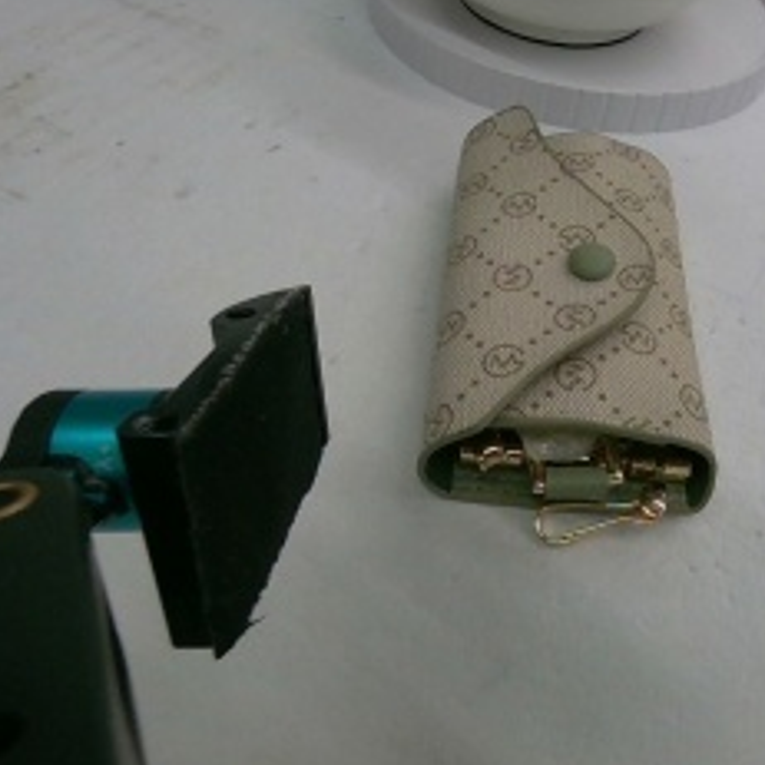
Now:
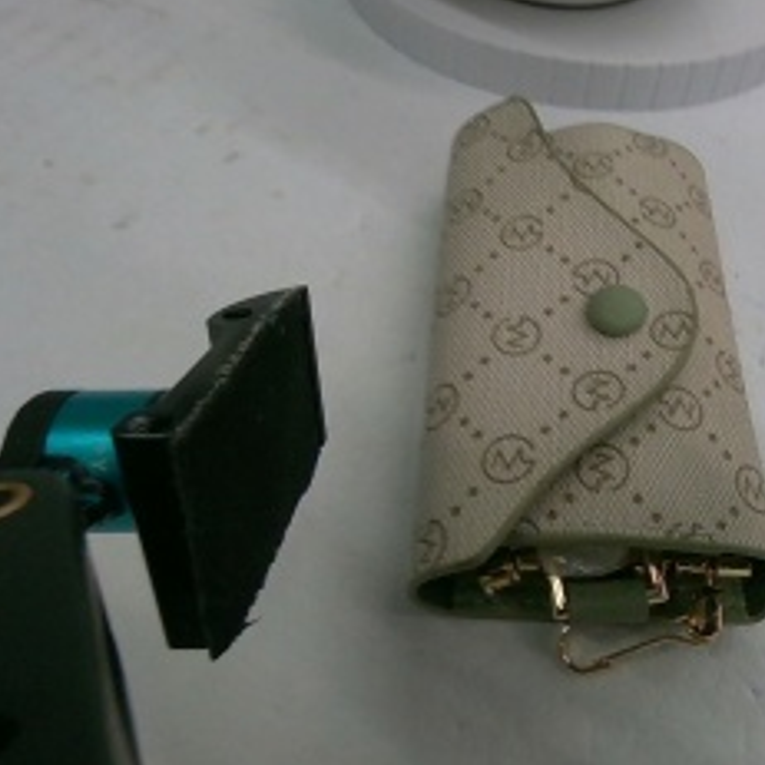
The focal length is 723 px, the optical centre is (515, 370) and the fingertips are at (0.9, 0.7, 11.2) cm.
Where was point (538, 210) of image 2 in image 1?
[533, 189]
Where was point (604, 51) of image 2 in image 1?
[592, 81]
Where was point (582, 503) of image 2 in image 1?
[559, 398]
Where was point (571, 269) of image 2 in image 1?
[557, 232]
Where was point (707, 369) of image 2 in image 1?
[662, 314]
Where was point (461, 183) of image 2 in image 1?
[471, 169]
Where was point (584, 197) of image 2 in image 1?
[570, 180]
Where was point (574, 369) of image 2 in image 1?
[557, 301]
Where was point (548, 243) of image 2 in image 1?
[539, 212]
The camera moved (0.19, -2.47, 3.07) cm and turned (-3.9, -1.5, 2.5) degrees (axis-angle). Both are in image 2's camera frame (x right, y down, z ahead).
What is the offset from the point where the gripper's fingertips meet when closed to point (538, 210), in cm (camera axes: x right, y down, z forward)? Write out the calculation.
In image 1: (533, 189)
Lens distortion: small
Without the rotation = (533, 189) rotated by (3.9, 1.5, -2.5) degrees = (543, 134)
Shift in y = 134 - 210 = -76 px
Pixels from centre = 134 - 370 = -236 px
Depth = (focal length · move down - pixels from centre · move ahead) / shift = (723 · (-2.47) - (-236) · 3.07) / (-76) = (-1785.81 - (-724.52)) / (-76) = -1061.29 / (-76) = 14.0 cm
Right of the camera = (x - centre x) · depth / focal length = (538 - 515) · 14.0 / 723 = 0.4 cm
Down from the camera = (y - centre y) · depth / focal length = (210 - 370) · 14.0 / 723 = -3.1 cm
Offset = (right, down, depth) - fingertips = (0.4, -3.1, 14.0) - (0.9, 0.7, 11.2) = (-0.5, -3.8, 2.8) cm
If I closed now, would that point be between the fingertips? no
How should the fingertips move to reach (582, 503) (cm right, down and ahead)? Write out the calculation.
In image 1: (559, 398)
Lens distortion: small
Without the rotation = (559, 398) rotated by (3.9, 1.5, -2.5) degrees = (578, 346)
Shift in y = 346 - 503 = -157 px
Pixels from centre = 346 - 370 = -24 px
Depth = (focal length · move down - pixels from centre · move ahead) / shift = (723 · (-2.47) - (-24) · 3.07) / (-157) = (-1785.81 - (-73.68)) / (-157) = -1712.13 / (-157) = 10.9 cm
Right of the camera = (x - centre x) · depth / focal length = (582 - 515) · 10.9 / 723 = 1.0 cm
Down from the camera = (y - centre y) · depth / focal length = (503 - 370) · 10.9 / 723 = 2.0 cm
Offset = (right, down, depth) - fingertips = (1.0, 2.0, 10.9) - (0.9, 0.7, 11.2) = (0.1, 1.3, -0.3) cm
If I closed now, would that point be between the fingertips? maybe
